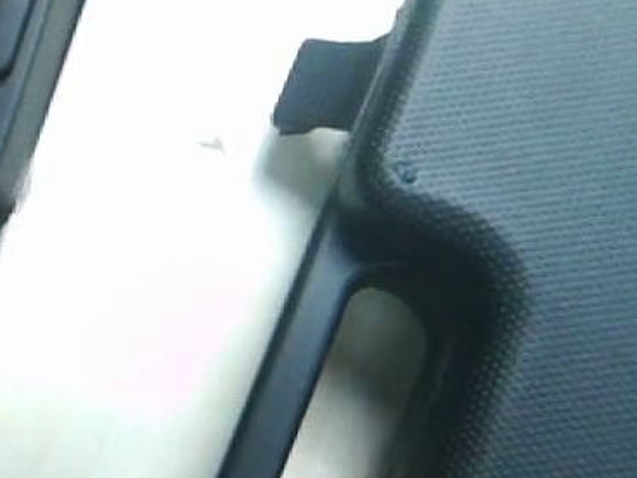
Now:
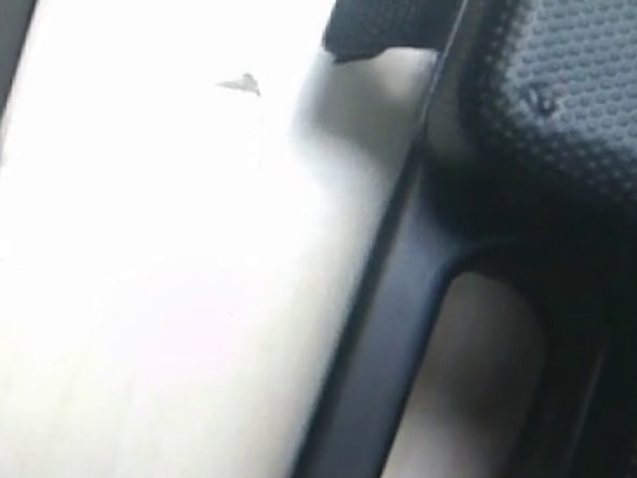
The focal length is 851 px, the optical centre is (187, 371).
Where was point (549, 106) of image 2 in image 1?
[411, 177]
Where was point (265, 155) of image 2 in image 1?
[227, 197]
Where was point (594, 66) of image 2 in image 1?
[441, 153]
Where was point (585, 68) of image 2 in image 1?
[435, 153]
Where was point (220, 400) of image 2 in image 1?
[188, 377]
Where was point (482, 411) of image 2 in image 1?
[378, 390]
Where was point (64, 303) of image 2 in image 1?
[73, 301]
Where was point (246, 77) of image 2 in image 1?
[216, 140]
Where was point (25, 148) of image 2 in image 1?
[47, 183]
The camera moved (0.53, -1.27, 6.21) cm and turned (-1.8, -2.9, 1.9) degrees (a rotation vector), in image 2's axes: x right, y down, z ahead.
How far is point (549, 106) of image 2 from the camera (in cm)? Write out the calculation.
In image 1: (411, 177)
Lens distortion: small
With the camera's turn undone = (411, 177) rotated by (1.8, 2.9, -1.9) degrees = (452, 137)
Disparity in x = 452 - 549 = -97 px
Pixels from centre = 452 - 187 = 265 px
Depth = (focal length · move right - pixels from centre · move ahead) / disparity = (851 · 0.53 - 265 · 6.21) / (-97) = (451.03 - 1645.65) / (-97) = -1194.62 / (-97) = 12.3 cm
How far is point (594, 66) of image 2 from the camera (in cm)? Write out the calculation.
In image 1: (441, 153)
Lens distortion: small
With the camera's turn undone = (441, 153) rotated by (1.8, 2.9, -1.9) degrees = (483, 111)
Disparity in x = 483 - 594 = -111 px
Pixels from centre = 483 - 187 = 296 px
Depth = (focal length · move right - pixels from centre · move ahead) / disparity = (851 · 0.53 - 296 · 6.21) / (-111) = (451.03 - 1838.16) / (-111) = -1387.13 / (-111) = 12.5 cm
